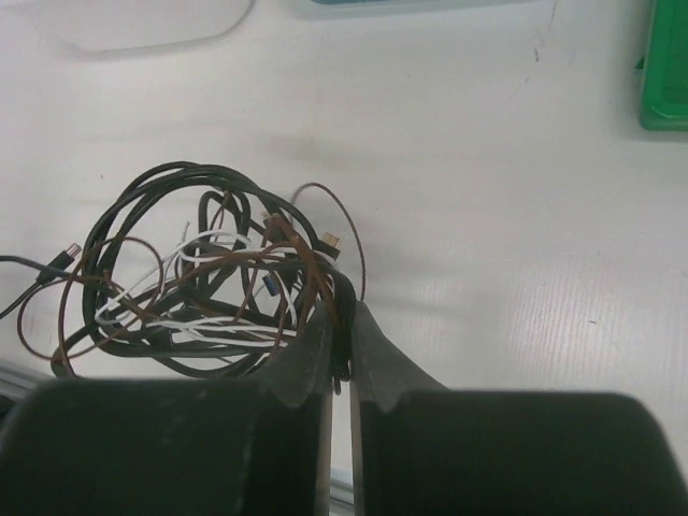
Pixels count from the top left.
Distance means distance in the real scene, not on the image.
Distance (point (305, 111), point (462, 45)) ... 17.8 cm
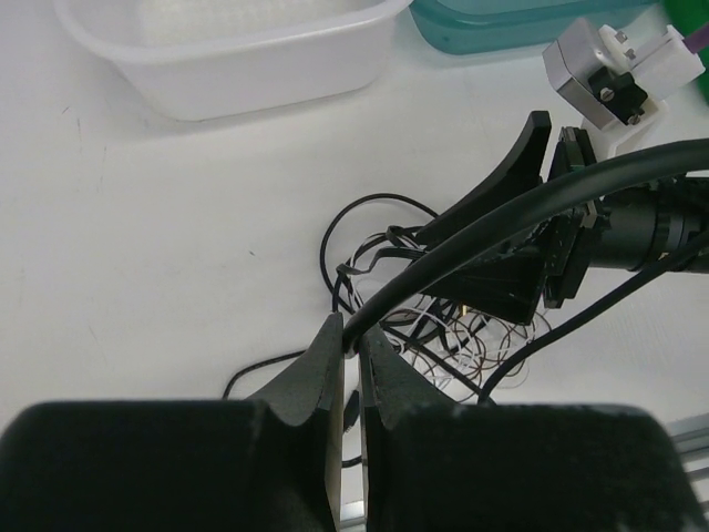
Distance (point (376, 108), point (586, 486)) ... 54.4 cm
